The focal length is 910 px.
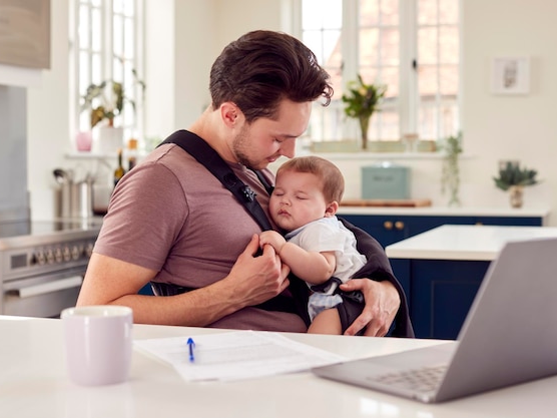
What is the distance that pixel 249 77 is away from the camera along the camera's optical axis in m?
2.08

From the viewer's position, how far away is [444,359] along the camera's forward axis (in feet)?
4.36

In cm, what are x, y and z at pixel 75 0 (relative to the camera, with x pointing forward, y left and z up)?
(550, 123, 126)

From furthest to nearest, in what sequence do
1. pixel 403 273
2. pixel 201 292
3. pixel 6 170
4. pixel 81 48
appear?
pixel 81 48, pixel 6 170, pixel 403 273, pixel 201 292

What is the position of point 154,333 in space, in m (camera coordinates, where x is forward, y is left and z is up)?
(1.59, 0.22, -0.22)

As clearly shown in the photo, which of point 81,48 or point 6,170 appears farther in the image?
point 81,48

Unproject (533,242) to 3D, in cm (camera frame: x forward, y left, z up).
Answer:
(109, -31, -4)

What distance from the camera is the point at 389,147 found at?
6.62 m

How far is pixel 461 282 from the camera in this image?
3.20 meters

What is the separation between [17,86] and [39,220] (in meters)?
0.75

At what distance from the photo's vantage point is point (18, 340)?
154 cm

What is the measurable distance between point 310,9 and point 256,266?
5190 mm

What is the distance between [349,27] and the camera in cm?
679

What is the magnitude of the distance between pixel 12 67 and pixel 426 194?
331 cm

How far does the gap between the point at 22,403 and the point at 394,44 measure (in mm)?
5861

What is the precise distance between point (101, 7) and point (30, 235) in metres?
2.42

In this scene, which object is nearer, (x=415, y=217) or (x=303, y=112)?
(x=303, y=112)

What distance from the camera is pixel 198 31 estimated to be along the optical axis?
6.56 meters

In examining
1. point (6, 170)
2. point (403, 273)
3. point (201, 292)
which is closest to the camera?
point (201, 292)

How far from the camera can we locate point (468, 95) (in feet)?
20.6

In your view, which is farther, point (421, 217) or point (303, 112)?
point (421, 217)

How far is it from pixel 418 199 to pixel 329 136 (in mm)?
921

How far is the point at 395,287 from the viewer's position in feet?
7.27
